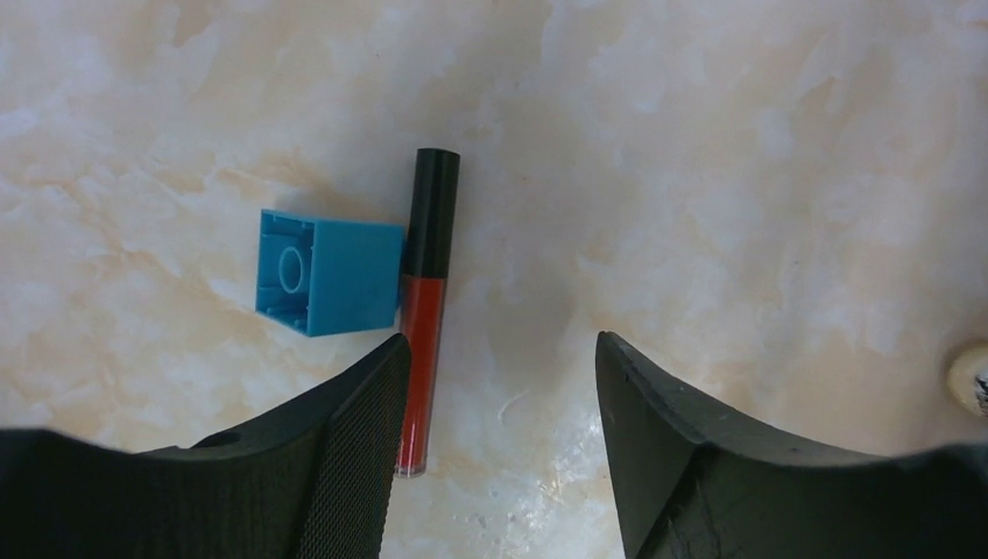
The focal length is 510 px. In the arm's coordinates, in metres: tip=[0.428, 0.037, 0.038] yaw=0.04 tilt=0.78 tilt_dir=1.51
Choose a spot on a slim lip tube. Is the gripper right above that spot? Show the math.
Slim lip tube: at (437, 162)
Going straight down, the gripper lands at: (495, 331)
Error right in the picture ≈ -0.019 m
Error up in the picture ≈ 0.054 m
Picture right, in the arm's axes = (cos(yaw), sin(yaw)) = (cos(0.04), sin(0.04)) = (0.999, 0.040)
Picture up, in the arm's axes = (-sin(yaw), cos(yaw)) = (-0.040, 0.999)
Move = error right * picture right + error up * picture up = -0.019 * (0.999, 0.040) + 0.054 * (-0.040, 0.999) = (-0.021, 0.053) m
Goal = tip + move = (0.428, 0.037) + (-0.021, 0.053) = (0.407, 0.090) m
Distance to move = sqrt((-0.021)^2 + 0.053^2) = 0.057 m
Lined up (within 0.02 m)? 0.057 >= 0.02, so no
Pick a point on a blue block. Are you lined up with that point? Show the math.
Blue block: at (327, 259)
Going straight down, the gripper lands at: (495, 331)
Error right in the picture ≈ -0.048 m
Error up in the picture ≈ 0.027 m
Picture right, in the arm's axes = (cos(yaw), sin(yaw)) = (cos(0.04), sin(0.04)) = (0.999, 0.040)
Picture up, in the arm's axes = (-sin(yaw), cos(yaw)) = (-0.040, 0.999)
Move = error right * picture right + error up * picture up = -0.048 * (0.999, 0.040) + 0.027 * (-0.040, 0.999) = (-0.049, 0.025) m
Goal = tip + move = (0.428, 0.037) + (-0.049, 0.025) = (0.379, 0.062) m
Distance to move = sqrt((-0.049)^2 + 0.025^2) = 0.055 m
Lined up (within 0.02 m)? 0.055 >= 0.02, so no
